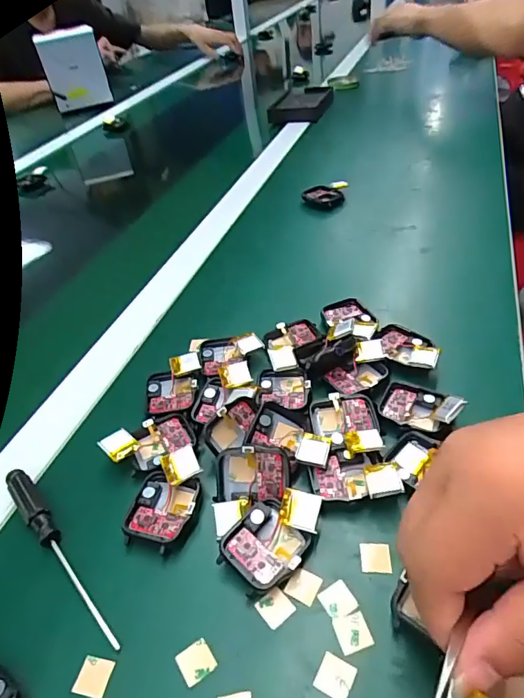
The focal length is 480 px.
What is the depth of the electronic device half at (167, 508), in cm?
27.8
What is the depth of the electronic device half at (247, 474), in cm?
28.0
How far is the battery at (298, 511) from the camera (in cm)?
26.0
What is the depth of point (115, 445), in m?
0.305
